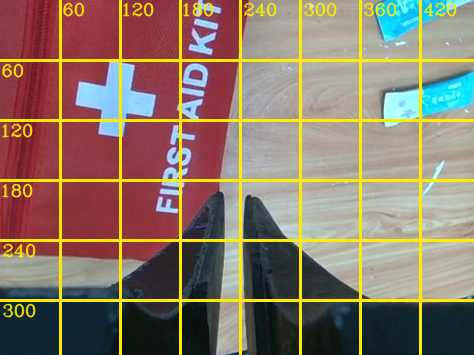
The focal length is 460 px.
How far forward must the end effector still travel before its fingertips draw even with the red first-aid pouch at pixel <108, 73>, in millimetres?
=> Still 84 millimeters.
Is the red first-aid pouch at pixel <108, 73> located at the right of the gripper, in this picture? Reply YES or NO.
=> NO
